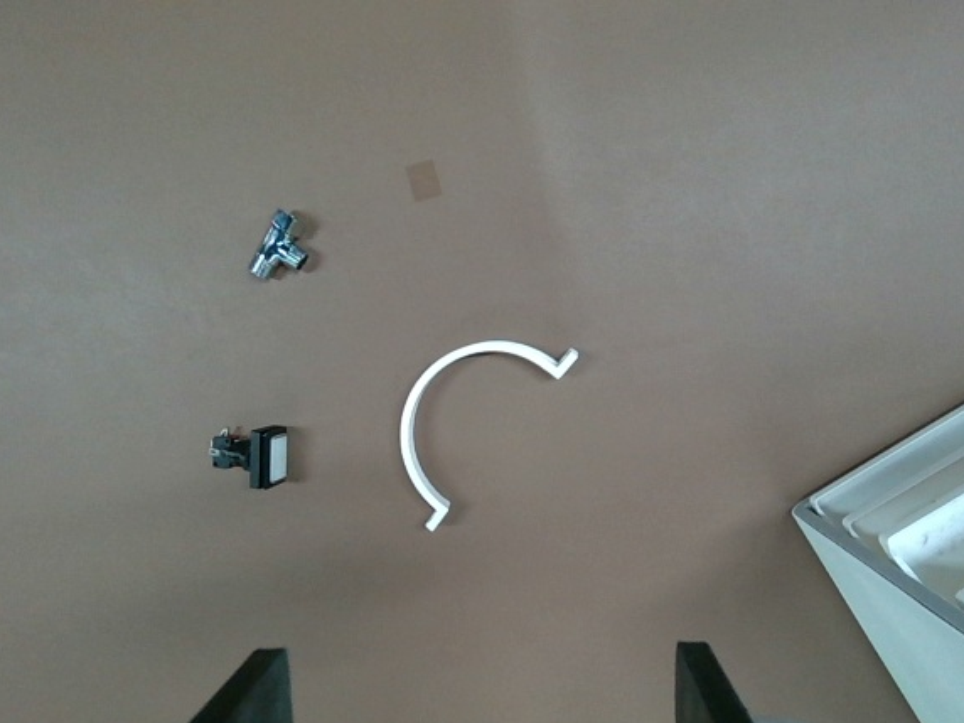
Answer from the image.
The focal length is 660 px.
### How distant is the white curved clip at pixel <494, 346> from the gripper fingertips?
Estimated at 16.2in.

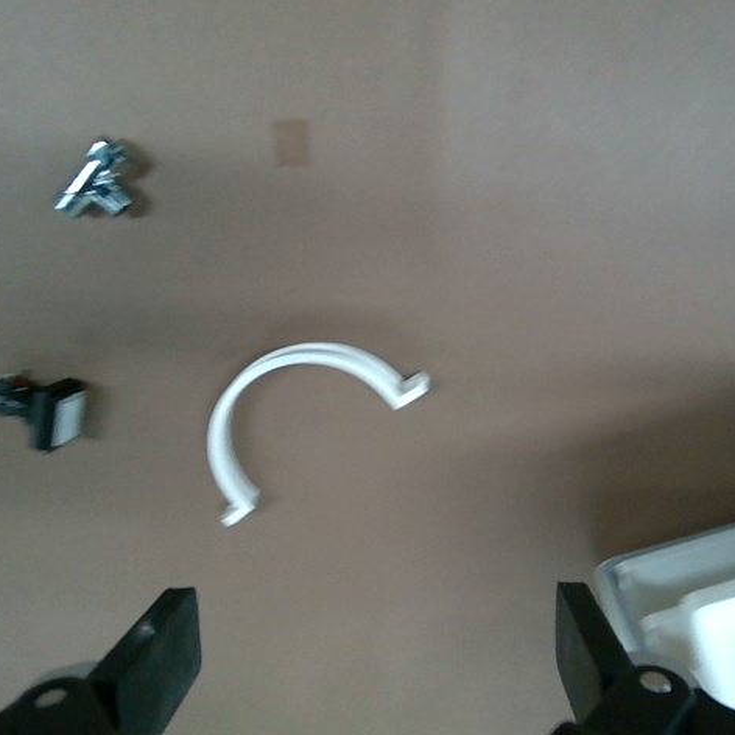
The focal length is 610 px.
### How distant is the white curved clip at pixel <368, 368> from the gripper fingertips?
Estimated at 11.8in.

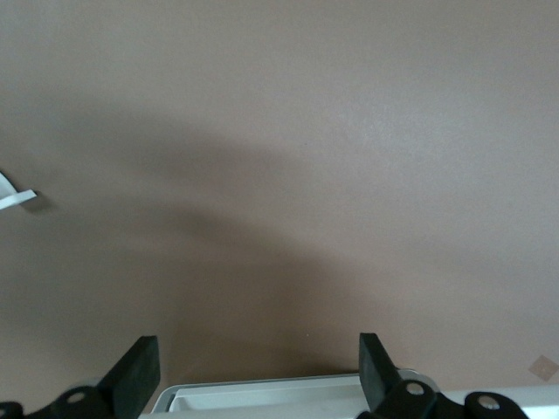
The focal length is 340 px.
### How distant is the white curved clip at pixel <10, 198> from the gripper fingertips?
Estimated at 11.2in.

